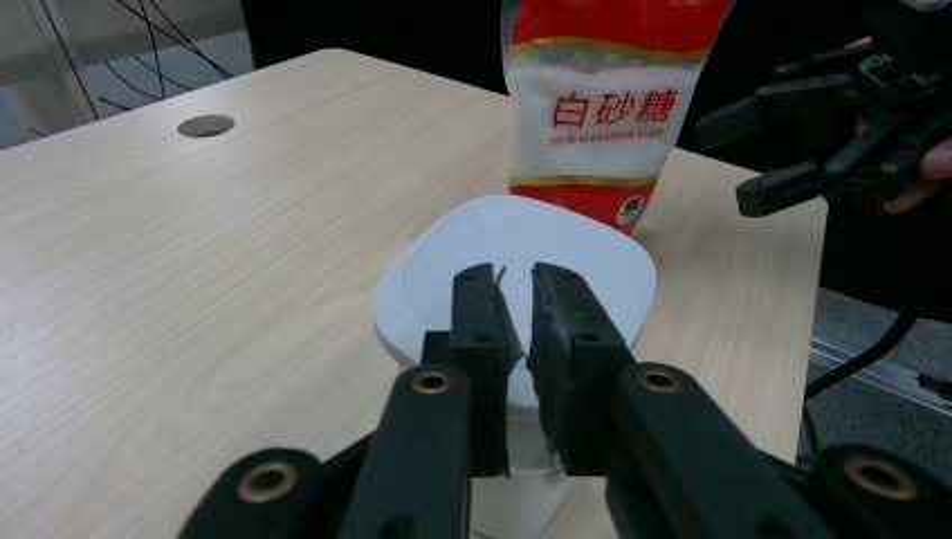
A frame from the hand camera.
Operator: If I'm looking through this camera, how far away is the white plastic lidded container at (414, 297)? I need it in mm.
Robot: 140 millimeters
